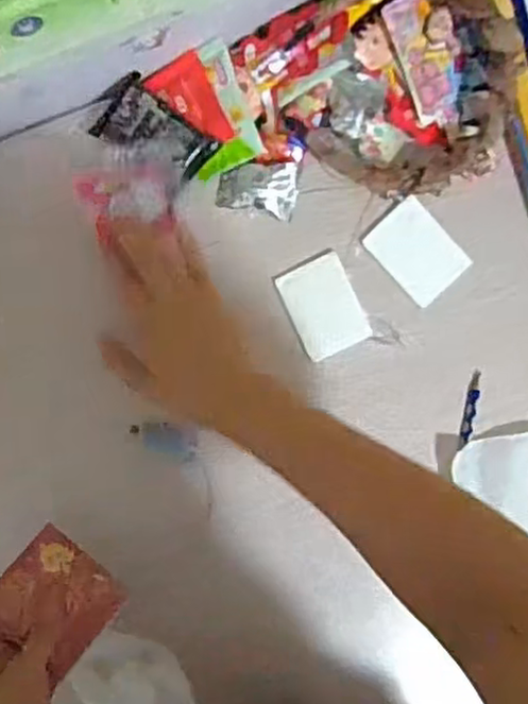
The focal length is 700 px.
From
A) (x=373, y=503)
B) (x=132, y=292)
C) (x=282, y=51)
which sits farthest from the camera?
(x=282, y=51)

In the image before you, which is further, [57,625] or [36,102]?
[36,102]

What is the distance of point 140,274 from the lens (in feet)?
1.600

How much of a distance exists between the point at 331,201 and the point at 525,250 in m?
0.153

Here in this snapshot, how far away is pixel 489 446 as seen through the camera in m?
0.582

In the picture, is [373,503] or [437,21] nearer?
[373,503]

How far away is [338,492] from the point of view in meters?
0.418

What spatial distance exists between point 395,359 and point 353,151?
159 mm

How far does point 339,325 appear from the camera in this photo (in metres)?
0.573

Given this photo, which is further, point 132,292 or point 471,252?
point 471,252

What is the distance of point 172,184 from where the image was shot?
537 millimetres

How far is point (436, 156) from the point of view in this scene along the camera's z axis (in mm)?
565

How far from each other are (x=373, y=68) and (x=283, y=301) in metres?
0.173

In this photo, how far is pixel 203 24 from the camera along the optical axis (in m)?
0.522

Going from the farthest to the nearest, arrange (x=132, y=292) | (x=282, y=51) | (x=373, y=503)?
(x=282, y=51) > (x=132, y=292) > (x=373, y=503)

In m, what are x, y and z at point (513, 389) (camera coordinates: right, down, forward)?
(0.194, 0.034, 0.589)

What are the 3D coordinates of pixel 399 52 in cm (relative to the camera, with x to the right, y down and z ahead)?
(9.2, -20.6, 55.4)

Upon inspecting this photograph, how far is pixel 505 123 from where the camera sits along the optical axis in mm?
568

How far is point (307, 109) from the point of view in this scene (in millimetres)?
560

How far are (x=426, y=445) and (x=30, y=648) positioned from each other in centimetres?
34.1

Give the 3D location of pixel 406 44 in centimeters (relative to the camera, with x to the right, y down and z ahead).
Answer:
(9.6, -21.2, 55.4)

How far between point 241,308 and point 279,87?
15.9 cm

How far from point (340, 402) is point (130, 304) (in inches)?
7.47
